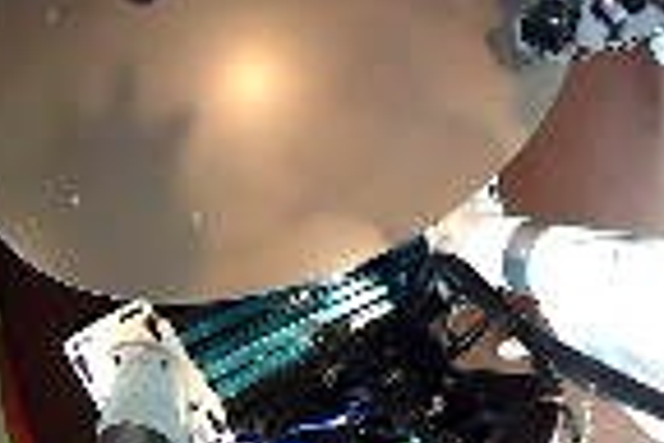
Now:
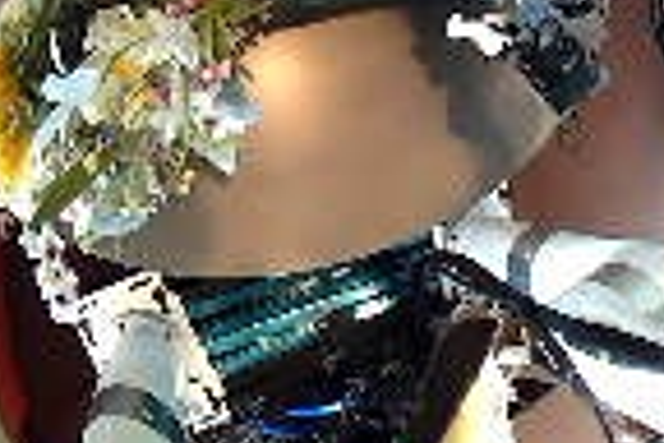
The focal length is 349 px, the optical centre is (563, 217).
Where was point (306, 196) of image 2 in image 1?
[296, 209]
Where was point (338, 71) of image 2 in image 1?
[321, 76]
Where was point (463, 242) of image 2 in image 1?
[456, 242]
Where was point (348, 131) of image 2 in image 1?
[334, 138]
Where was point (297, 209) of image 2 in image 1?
[287, 224]
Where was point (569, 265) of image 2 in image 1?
[566, 270]
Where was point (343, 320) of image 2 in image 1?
[339, 331]
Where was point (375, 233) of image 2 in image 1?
[370, 243]
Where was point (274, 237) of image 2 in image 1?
[265, 254]
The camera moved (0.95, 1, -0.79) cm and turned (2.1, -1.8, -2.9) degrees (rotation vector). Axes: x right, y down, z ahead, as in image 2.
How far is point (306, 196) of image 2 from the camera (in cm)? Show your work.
Same point in image 1: (296, 209)
Lens distortion: too large to triangulate
Estimated depth ≈ 27.0 cm
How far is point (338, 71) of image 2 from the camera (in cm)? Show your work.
Same point in image 1: (321, 76)
Lens distortion: too large to triangulate
Estimated depth ≈ 26.9 cm
